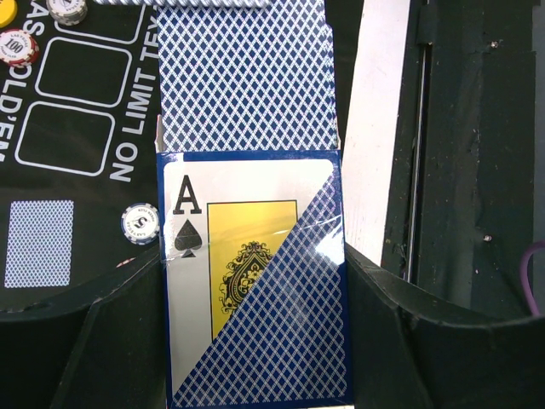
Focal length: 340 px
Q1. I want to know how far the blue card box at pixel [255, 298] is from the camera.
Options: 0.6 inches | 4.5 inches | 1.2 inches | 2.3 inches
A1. 4.5 inches

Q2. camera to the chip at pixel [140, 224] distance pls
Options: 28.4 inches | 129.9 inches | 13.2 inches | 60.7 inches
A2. 13.2 inches

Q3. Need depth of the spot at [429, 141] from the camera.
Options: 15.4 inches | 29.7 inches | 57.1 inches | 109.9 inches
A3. 15.4 inches

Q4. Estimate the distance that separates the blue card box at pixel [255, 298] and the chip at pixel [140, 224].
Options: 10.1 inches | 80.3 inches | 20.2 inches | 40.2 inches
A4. 10.1 inches

